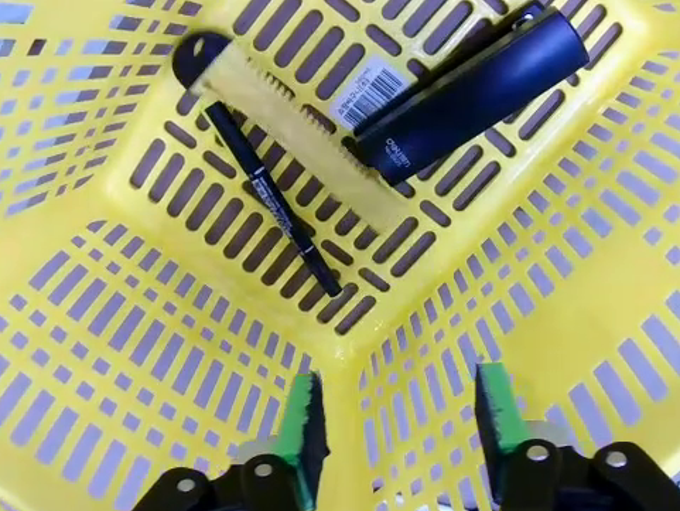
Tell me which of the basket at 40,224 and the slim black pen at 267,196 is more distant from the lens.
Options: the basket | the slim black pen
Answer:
the slim black pen
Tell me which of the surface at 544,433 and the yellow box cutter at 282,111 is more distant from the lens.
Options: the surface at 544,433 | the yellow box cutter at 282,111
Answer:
the yellow box cutter at 282,111
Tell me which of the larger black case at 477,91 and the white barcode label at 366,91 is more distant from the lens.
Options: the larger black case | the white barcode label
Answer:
the white barcode label
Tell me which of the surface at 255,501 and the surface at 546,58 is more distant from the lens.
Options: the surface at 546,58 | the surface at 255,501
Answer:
the surface at 546,58
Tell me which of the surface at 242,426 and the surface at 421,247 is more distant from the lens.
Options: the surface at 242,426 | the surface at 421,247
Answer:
the surface at 421,247
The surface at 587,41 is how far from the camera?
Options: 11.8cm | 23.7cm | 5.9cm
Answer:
23.7cm
